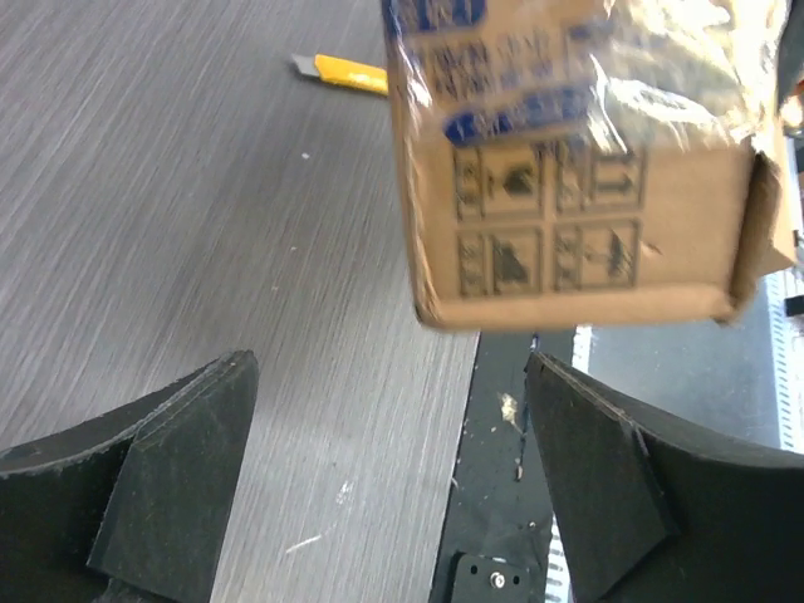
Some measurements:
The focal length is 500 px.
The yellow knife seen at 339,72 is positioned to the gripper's left.
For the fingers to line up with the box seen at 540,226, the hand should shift 41 mm to the right.
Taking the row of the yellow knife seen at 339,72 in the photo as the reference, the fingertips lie below it.
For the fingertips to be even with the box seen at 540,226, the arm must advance 22 mm.
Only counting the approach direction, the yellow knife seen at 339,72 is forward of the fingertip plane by 333 mm.
